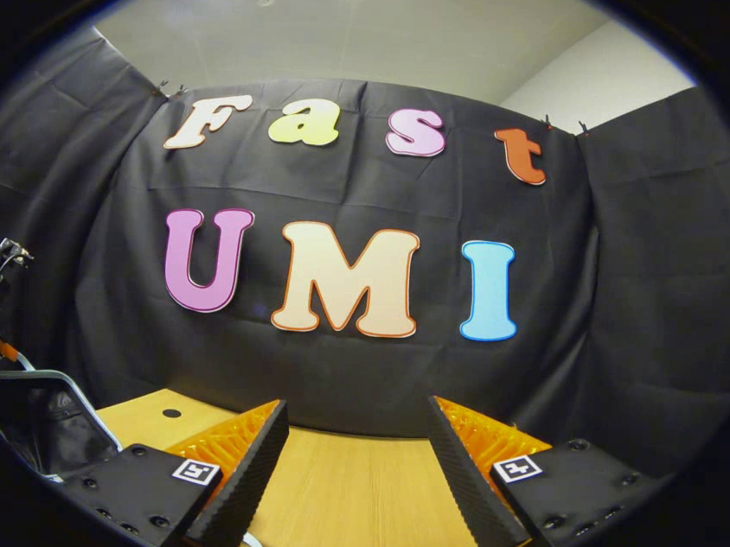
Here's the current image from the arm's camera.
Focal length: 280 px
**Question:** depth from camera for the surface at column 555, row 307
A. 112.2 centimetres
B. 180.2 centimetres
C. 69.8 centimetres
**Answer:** C

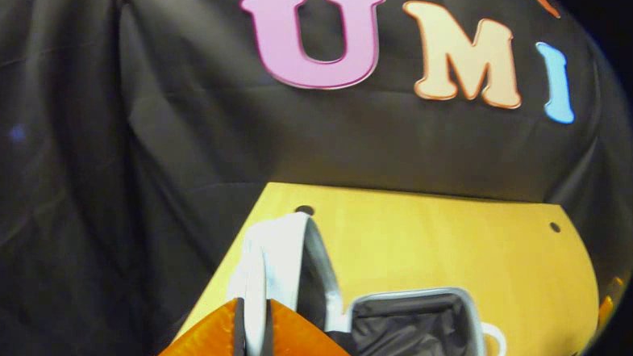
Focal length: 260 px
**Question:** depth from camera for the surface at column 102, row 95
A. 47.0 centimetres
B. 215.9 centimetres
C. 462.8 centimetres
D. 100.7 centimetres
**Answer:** A

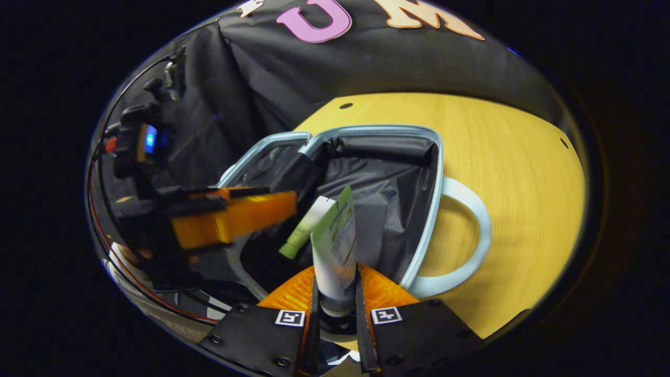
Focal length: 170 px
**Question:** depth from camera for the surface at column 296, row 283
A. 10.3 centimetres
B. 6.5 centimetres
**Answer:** A

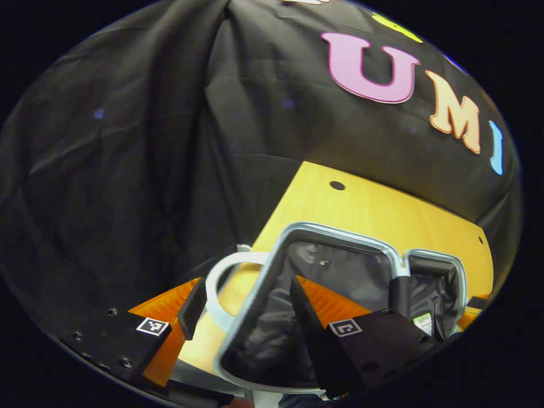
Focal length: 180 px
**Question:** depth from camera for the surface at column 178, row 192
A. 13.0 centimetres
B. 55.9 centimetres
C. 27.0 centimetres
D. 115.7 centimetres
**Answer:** B

